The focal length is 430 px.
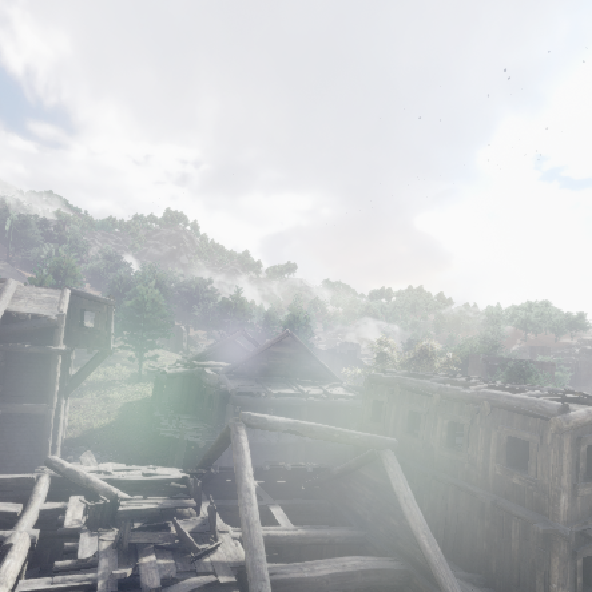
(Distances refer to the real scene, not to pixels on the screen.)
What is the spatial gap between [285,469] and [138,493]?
204 inches

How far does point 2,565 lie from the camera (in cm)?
841

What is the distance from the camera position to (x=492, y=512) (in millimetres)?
11976

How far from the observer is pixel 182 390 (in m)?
33.1

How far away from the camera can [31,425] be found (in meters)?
21.4

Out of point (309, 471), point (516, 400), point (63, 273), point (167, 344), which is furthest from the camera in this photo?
point (167, 344)

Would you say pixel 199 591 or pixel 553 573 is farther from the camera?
pixel 553 573

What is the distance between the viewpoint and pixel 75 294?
22833 millimetres

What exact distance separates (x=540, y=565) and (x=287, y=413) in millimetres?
17421

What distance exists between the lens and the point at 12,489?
13.1 meters

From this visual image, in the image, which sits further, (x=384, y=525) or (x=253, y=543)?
(x=384, y=525)

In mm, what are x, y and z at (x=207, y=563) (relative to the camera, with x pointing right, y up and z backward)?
(-1999, -6106, -9335)

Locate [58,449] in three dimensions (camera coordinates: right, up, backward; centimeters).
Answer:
(-1237, -811, -2182)

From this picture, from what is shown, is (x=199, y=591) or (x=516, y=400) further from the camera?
(x=516, y=400)

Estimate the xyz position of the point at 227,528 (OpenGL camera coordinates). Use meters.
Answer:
(-1.89, -6.52, -11.49)

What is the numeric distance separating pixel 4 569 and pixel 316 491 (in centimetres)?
1026

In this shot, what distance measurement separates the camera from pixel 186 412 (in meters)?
28.9

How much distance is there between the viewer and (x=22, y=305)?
20.2 m

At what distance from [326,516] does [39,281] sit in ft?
83.1

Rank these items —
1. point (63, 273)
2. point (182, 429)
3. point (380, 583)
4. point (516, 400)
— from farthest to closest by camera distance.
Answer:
point (63, 273)
point (182, 429)
point (516, 400)
point (380, 583)

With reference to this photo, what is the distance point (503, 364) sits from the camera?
34497mm

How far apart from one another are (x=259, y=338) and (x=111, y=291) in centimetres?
2234

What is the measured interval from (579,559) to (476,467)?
10.6 ft
